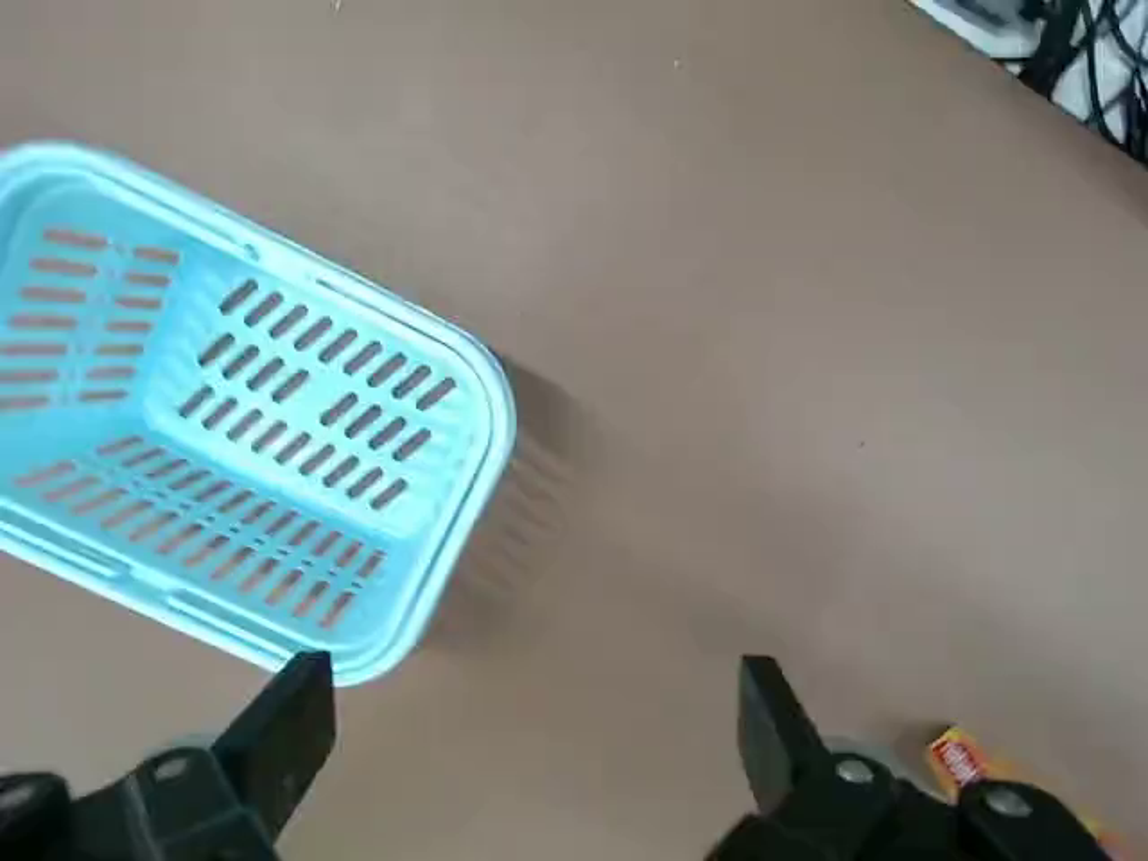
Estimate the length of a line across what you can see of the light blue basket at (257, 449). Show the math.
True span ~ 23.4 cm
Edge pixels: (113, 598), (286, 241)
Span in pixels = sqrt((286 - 113)**2 + (598 - 241)**2) = 397 px
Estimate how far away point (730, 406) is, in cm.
57.2
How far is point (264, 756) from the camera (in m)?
0.110
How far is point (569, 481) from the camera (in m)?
0.582
